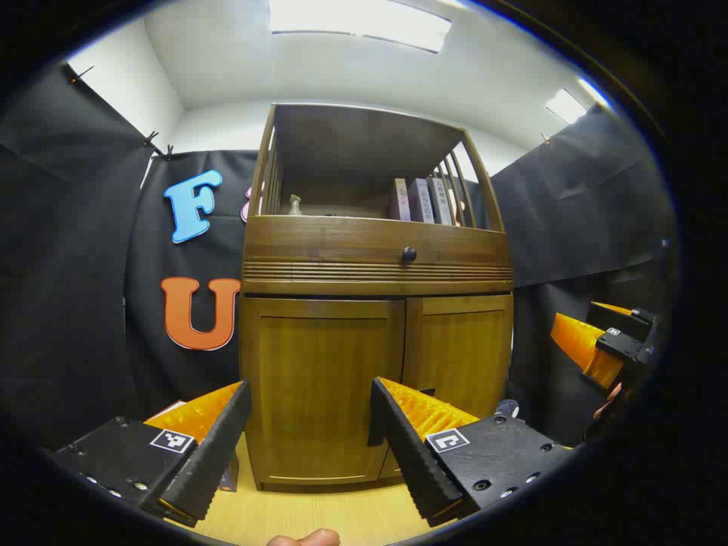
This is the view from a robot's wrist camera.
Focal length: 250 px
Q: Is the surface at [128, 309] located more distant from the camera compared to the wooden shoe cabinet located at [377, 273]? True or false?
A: true
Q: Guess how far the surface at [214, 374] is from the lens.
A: roughly 64 cm
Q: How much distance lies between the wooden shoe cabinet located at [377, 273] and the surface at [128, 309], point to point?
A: roughly 82 cm
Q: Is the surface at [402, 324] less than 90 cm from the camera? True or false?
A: true
